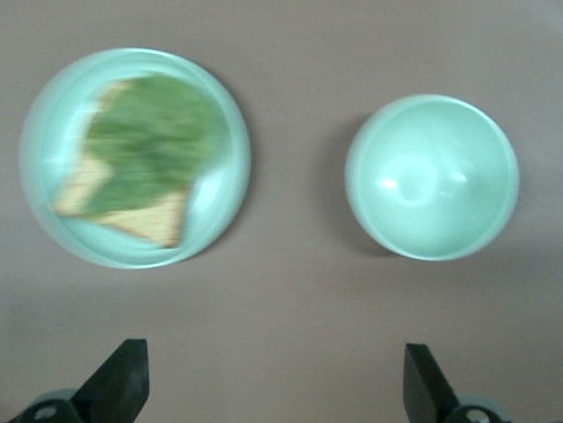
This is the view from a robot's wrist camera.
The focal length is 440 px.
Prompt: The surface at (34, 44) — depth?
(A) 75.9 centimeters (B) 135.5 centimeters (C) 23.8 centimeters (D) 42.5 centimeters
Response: D

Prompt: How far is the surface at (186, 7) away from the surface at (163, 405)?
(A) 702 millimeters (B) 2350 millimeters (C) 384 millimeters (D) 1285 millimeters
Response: C

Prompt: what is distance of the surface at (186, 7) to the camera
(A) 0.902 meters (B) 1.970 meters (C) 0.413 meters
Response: C

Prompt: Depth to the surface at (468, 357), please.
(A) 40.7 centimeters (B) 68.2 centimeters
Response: A

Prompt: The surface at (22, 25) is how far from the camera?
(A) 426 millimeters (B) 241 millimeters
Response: A

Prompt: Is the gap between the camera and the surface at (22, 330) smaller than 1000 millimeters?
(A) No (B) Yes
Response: B

